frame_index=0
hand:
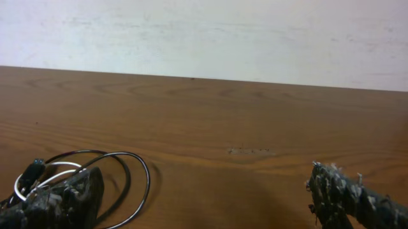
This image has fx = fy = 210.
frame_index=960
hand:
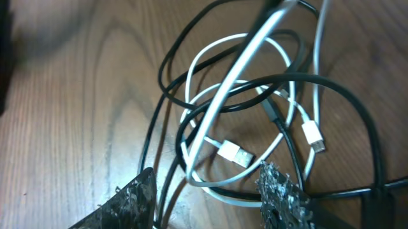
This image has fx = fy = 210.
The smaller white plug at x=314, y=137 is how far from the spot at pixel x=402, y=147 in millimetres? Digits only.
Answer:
58
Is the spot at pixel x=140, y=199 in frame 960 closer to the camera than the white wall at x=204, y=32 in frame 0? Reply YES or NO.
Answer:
YES
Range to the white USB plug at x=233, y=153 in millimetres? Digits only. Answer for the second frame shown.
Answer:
166
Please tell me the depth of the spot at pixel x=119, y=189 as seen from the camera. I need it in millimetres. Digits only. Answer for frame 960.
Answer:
174
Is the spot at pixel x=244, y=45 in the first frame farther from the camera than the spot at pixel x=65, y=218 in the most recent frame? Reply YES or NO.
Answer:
YES
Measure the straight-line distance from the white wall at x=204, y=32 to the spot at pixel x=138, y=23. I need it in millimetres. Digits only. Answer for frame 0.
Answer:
176
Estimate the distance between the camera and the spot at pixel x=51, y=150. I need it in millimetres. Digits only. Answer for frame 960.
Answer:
207
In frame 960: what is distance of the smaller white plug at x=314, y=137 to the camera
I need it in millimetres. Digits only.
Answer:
154
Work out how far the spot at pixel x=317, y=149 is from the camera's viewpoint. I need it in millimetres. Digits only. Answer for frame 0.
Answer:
358
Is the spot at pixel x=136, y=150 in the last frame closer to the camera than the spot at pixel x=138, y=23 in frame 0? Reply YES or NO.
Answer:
YES
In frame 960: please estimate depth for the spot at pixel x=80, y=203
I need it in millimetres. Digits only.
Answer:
179
